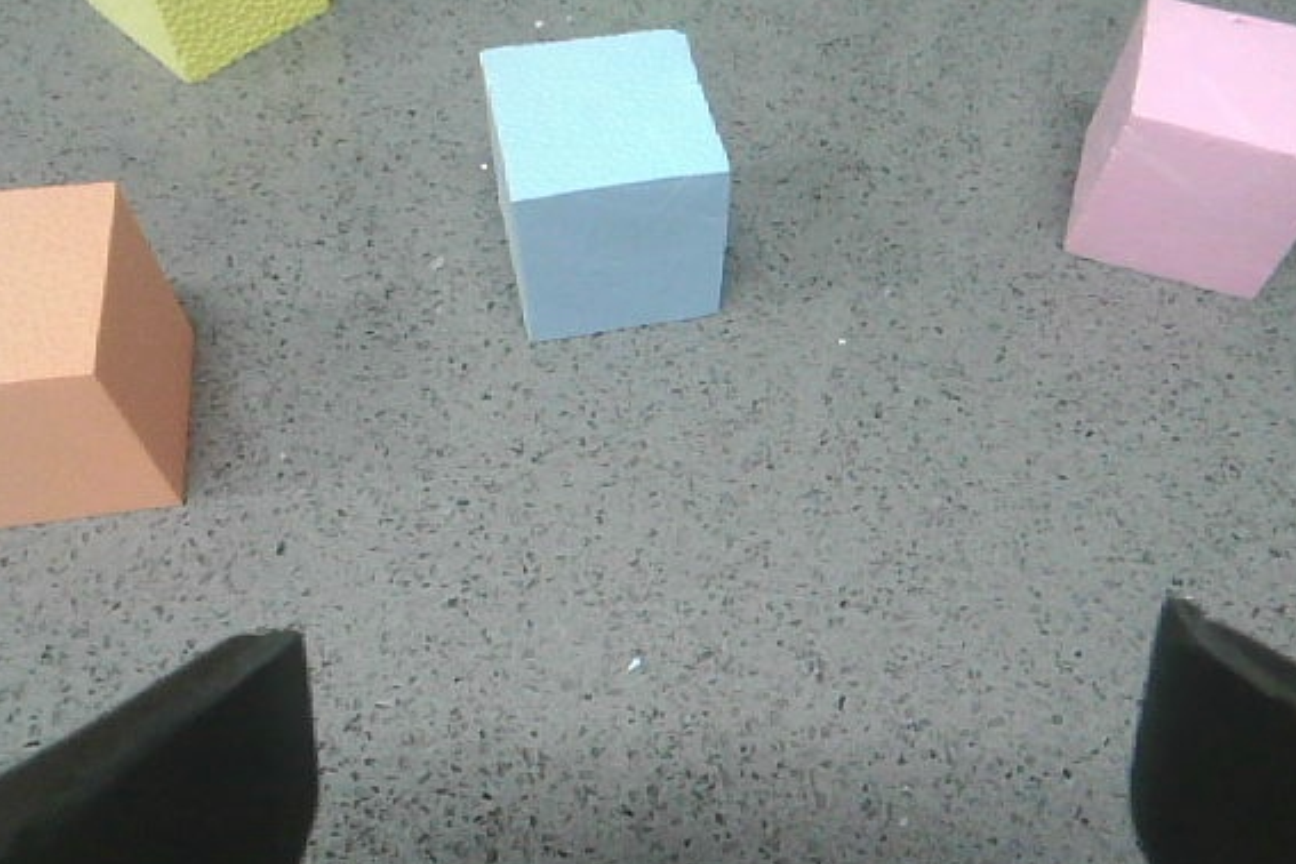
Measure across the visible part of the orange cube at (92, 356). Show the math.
Real size ≈ 8.3 cm
Endpoints: (92, 186), (92, 513)
Size in the image = 513 - 186 = 327 px
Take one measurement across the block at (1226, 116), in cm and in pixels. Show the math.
Real size ≈ 8.2 cm
Endpoints: (1185, 283), (1251, 17)
Size in the image = sqrt((1251 - 1185)^2 + (283 - 17)^2) = 274 px
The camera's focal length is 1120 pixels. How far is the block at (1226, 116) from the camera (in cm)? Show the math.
Depth = focal length * real size / size in the image = 1120 * 8.2 / 274 = 33.5 cm
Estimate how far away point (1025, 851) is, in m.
0.268
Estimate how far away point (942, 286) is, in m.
0.362
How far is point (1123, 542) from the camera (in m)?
0.315
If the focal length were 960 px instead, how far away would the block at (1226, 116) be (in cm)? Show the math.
Depth = focal length * real size / size in the image = 960 * 8.2 / 274 = 28.7 cm
